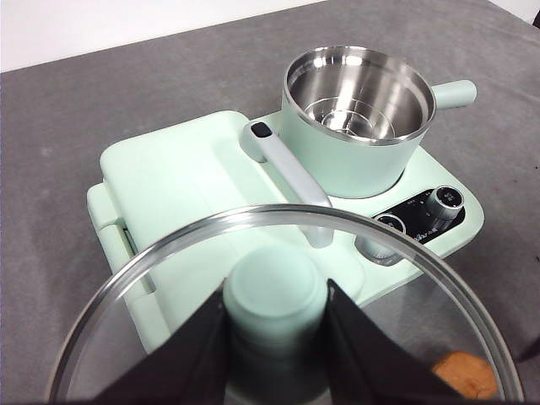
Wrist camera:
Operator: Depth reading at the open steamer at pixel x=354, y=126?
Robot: 459 mm
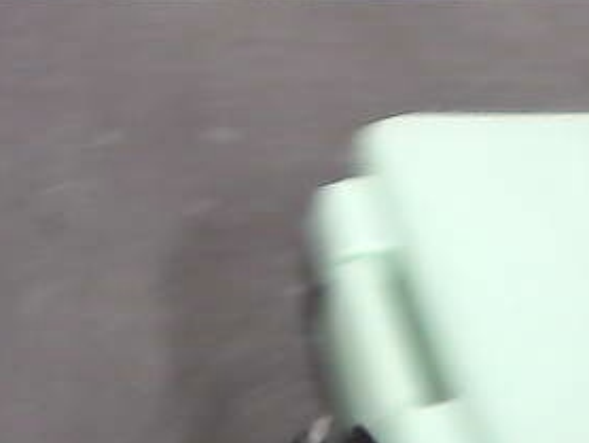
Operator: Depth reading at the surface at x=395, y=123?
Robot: 418 mm
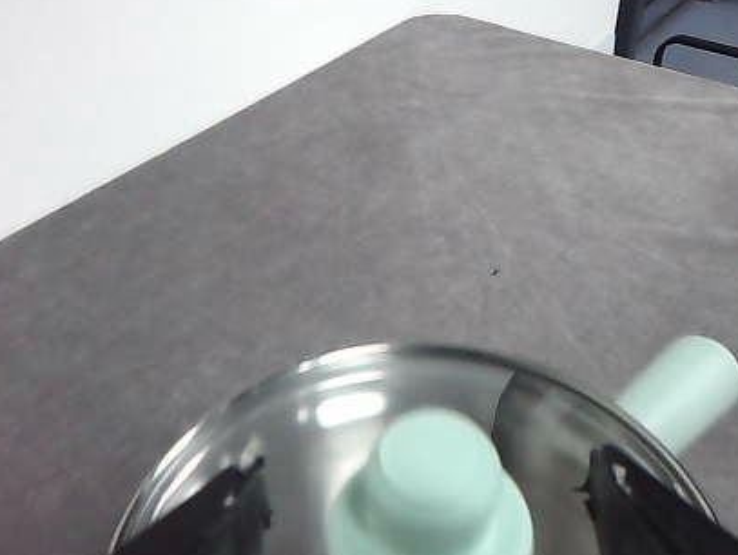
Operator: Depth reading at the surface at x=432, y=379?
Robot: 270 mm
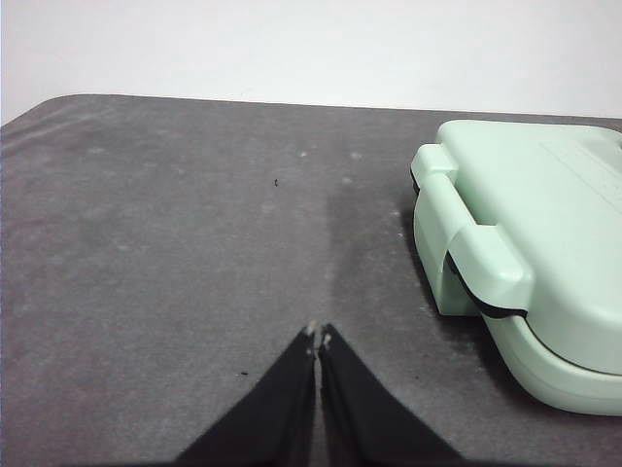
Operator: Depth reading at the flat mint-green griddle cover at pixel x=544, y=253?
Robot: 220 mm
